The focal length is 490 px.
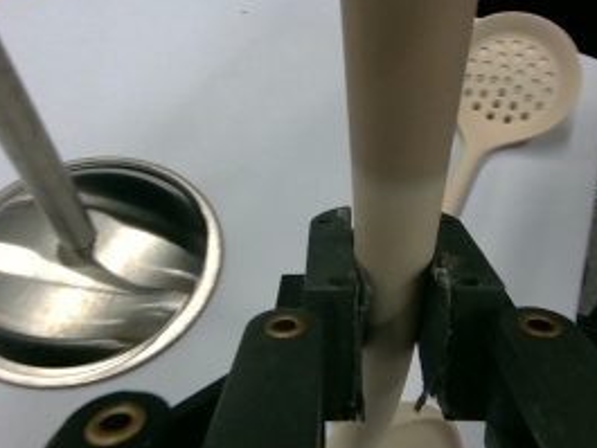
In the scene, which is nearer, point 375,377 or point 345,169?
point 375,377

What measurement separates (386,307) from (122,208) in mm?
251

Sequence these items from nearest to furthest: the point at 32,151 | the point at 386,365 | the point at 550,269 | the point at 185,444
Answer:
the point at 185,444 < the point at 386,365 < the point at 32,151 < the point at 550,269

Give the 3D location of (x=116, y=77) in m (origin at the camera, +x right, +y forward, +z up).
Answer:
(-0.138, 0.384, 0.112)

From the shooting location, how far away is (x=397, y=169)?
6.9 cm

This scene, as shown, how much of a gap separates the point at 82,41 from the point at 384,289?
0.401 meters

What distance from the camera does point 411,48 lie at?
5.5cm

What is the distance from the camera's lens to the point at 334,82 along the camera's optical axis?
0.392 m

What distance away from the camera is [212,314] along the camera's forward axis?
0.277 m

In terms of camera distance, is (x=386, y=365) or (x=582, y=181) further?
(x=582, y=181)

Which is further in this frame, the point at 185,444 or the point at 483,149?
the point at 483,149

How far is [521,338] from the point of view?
6.6cm

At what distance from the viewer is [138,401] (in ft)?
0.205

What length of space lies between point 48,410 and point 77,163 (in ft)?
0.502

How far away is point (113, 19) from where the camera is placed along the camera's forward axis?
1.389 feet

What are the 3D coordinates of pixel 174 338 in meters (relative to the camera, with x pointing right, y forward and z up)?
(-0.064, 0.264, -0.060)

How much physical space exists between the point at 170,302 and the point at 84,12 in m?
0.290

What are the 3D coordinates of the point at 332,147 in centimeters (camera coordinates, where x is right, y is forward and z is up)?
(2.5, 35.3, 5.5)

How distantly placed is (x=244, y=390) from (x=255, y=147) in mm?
300

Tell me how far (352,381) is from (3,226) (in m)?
0.277

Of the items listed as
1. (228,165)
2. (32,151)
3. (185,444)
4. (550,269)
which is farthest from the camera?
(228,165)

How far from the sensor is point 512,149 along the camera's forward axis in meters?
0.353

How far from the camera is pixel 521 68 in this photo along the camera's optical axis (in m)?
0.356
